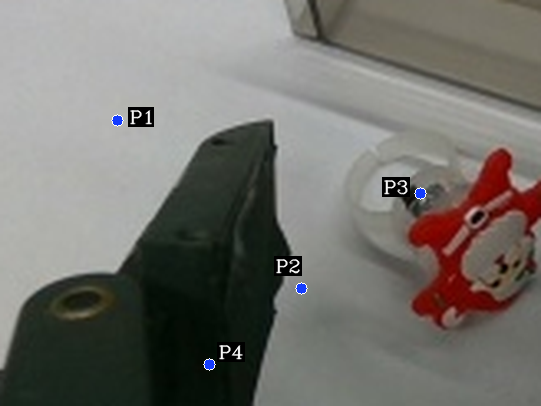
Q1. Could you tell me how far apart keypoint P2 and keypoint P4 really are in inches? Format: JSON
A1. {"result_in": 2.1}

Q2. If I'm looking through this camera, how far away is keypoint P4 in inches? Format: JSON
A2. {"result_in": 2.6}

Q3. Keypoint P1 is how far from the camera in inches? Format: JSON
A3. {"result_in": 5.6}

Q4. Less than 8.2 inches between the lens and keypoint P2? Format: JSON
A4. {"result": true}

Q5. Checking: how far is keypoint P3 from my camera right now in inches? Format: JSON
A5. {"result_in": 4.0}

